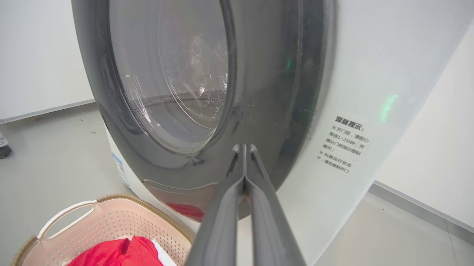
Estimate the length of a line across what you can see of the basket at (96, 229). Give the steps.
Physical size ≈ 25.4 cm
Edge pixels: (40, 230), (188, 229)
Size in pixels = √((188 − 40)² + (230 − 229)²) = 148 px
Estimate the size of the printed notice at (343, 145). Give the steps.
Physical size ≈ 4.8 cm
Edge pixels: (333, 169), (357, 118)
Size in pixels = √((357 − 333)² + (169 − 118)²) = 56 px
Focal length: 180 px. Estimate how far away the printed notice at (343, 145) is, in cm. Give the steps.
Distance from the camera = focal length × physical size ÷ size in pixels = 180 × 4.8 ÷ 56 = 15.4 cm
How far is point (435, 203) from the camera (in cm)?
59.0
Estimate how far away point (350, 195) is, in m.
0.165
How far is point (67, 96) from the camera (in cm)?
82.9
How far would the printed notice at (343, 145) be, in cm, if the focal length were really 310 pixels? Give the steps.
Distance from the camera = focal length × physical size ÷ size in pixels = 310 × 4.8 ÷ 56 = 26.6 cm
